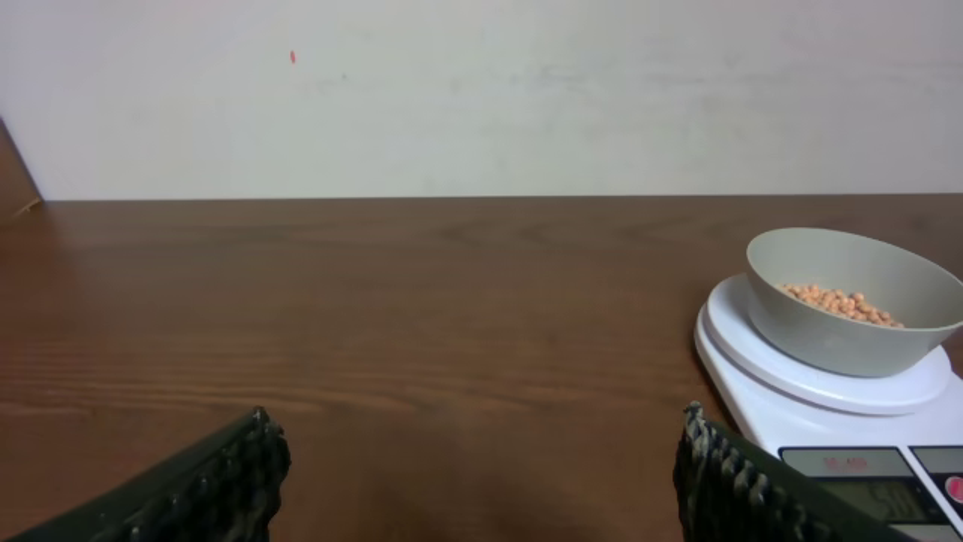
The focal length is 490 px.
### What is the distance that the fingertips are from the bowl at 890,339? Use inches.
10.5 inches

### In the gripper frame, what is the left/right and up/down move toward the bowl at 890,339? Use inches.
right: 8.4 inches, then down: 2.8 inches

